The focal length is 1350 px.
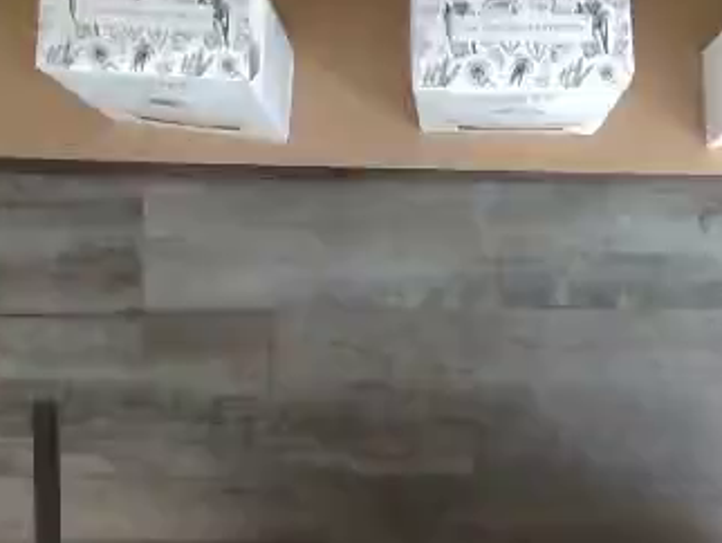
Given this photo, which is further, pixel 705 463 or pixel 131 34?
pixel 705 463

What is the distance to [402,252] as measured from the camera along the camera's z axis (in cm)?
100.0

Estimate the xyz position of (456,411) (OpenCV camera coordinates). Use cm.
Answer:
(7.1, 10.4, 99.3)

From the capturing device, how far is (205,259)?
3.320ft

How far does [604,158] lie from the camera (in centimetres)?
91.7

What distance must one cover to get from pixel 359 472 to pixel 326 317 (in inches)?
4.63

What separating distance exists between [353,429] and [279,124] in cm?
24.5

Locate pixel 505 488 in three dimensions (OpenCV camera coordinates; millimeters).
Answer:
(107, 160, 989)

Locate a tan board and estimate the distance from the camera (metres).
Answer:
(357, 54), 0.933 metres

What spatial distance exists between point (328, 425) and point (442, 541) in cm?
12.1

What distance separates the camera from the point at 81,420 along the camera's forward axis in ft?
3.322

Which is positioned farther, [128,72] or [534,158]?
[534,158]

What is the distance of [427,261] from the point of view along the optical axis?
0.999 m

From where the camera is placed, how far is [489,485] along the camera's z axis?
99.0 centimetres

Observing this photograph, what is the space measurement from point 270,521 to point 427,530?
0.384ft

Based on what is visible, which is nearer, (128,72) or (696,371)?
(128,72)

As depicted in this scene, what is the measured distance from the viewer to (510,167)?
0.925 m

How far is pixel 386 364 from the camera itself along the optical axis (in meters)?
0.998
